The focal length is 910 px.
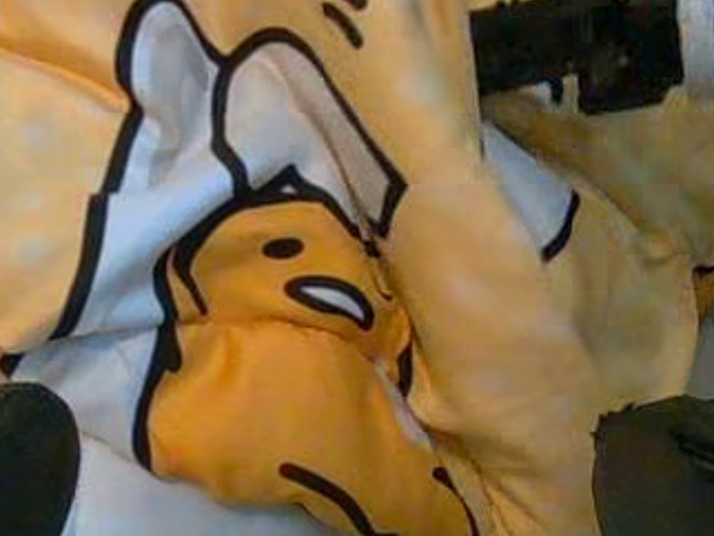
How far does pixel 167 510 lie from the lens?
11.69 inches

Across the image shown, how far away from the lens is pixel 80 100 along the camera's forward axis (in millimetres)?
300

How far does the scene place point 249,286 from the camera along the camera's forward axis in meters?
0.29

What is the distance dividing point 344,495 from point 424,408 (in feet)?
0.14

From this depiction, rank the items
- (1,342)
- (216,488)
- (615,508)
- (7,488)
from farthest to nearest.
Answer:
(216,488) > (1,342) > (615,508) > (7,488)

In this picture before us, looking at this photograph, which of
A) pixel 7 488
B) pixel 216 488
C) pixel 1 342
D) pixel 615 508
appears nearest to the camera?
pixel 7 488

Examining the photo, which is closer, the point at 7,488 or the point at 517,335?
the point at 7,488

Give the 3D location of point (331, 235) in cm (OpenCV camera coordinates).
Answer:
(-0.9, -0.9, 29.7)

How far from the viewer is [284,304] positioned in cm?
29.2

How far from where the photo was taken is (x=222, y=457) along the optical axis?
28.0cm

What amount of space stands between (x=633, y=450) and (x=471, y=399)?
210 millimetres

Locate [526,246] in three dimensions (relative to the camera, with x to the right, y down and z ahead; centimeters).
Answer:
(5.1, -0.5, 28.7)

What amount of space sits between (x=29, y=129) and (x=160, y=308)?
72mm

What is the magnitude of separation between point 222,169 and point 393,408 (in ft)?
0.33

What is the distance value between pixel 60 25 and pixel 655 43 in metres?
0.20

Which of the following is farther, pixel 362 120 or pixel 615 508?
pixel 362 120

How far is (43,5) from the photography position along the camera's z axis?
12.12 inches

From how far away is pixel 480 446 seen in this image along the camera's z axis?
0.32 meters

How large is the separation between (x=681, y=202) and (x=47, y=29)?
319mm

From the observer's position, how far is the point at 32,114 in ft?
0.94

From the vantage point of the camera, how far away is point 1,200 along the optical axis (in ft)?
0.88

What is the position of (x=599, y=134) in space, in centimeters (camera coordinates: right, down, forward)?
(10.8, -5.8, 42.9)

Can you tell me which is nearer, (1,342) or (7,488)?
(7,488)
